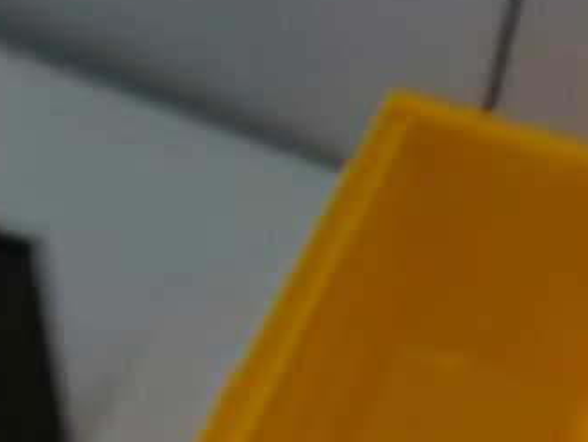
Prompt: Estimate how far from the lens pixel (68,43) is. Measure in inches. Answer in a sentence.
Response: Pixel (68,43) has a depth from the camera of 21.7 in.

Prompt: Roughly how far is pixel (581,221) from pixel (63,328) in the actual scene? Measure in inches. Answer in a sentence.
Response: The distance of pixel (581,221) from pixel (63,328) is about 7.8 in.

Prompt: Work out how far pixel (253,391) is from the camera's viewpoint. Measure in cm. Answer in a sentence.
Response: The depth of pixel (253,391) is 30.0 cm.

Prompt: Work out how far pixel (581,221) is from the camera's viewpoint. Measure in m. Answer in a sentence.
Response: In camera coordinates, pixel (581,221) has a depth of 0.360 m.

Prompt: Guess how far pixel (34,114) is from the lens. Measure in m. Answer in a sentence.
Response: Pixel (34,114) lies at roughly 0.499 m from the camera.

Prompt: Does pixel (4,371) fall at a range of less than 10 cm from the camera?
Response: no

